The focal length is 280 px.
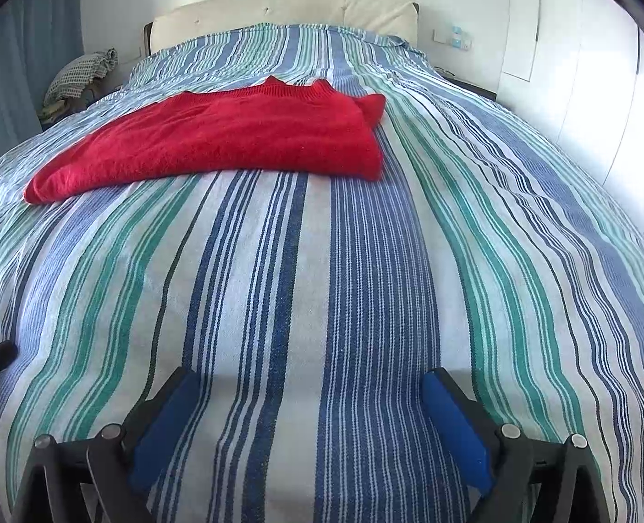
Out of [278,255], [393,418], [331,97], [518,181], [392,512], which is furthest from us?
[331,97]

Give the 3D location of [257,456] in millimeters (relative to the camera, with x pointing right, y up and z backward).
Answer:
(-20, -60, -71)

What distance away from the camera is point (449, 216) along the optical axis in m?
0.154

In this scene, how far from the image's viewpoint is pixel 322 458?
72 millimetres

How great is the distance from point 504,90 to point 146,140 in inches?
74.91

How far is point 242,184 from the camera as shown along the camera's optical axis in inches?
6.46

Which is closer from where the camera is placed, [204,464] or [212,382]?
[204,464]

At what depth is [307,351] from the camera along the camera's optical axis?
97 mm

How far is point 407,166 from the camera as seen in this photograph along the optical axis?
0.198 m

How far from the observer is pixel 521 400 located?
0.077m

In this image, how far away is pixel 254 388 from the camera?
8.9cm

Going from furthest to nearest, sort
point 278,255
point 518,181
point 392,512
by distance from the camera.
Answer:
1. point 518,181
2. point 278,255
3. point 392,512

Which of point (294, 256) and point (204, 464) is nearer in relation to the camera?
point (204, 464)

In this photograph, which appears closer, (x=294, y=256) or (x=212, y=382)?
(x=212, y=382)

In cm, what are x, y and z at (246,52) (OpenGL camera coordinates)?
(-31.5, 95.2, -98.8)

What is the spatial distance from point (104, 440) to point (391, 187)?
185 mm

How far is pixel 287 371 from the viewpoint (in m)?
0.092

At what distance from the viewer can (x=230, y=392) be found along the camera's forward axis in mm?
87

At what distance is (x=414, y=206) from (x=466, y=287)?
0.062 m

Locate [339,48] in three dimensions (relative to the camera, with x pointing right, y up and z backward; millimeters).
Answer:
(91, 936, -980)

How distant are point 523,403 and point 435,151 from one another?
212 mm

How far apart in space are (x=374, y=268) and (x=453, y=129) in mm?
249

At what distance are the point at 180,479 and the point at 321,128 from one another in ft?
0.747
